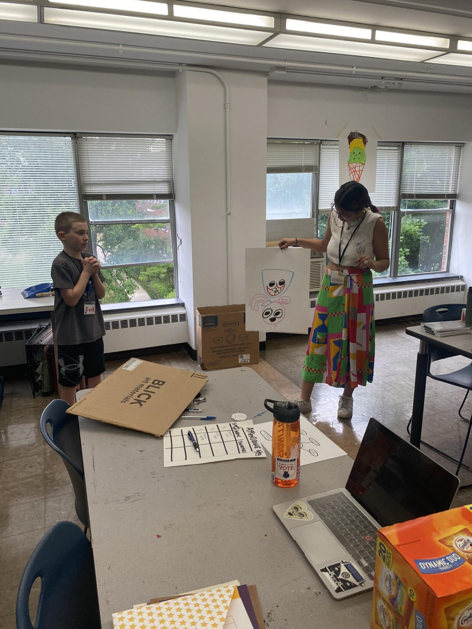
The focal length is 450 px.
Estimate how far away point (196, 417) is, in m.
1.64
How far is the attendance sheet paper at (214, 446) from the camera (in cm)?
145.6
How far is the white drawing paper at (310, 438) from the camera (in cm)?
147.3
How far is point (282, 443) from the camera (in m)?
1.21
